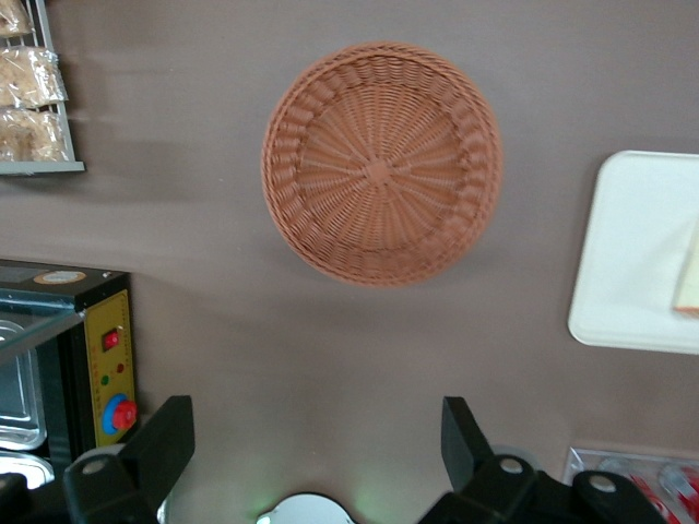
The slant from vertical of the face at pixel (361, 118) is 87 degrees.
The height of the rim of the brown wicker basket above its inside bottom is 4.8 centimetres.
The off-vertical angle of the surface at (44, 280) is 1 degree.
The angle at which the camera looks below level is 75 degrees.
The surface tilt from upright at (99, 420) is 8 degrees.
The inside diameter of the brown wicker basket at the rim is 27.6 centimetres.
